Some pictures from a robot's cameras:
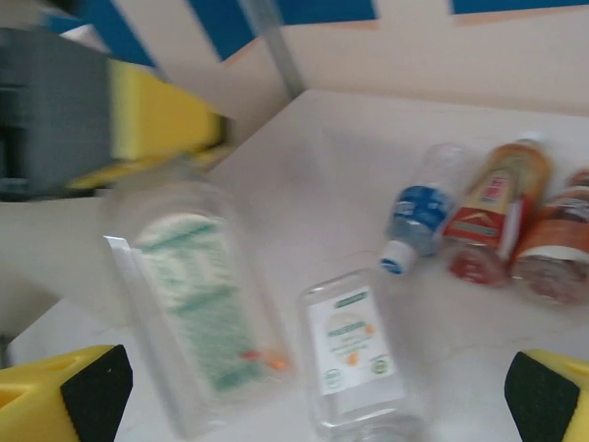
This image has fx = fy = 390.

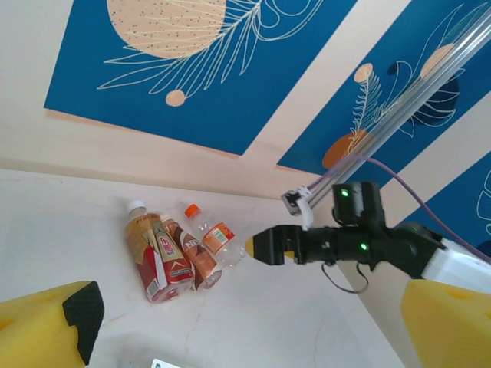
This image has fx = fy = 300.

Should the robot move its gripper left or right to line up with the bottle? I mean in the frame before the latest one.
right

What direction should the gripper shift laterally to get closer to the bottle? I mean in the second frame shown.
left

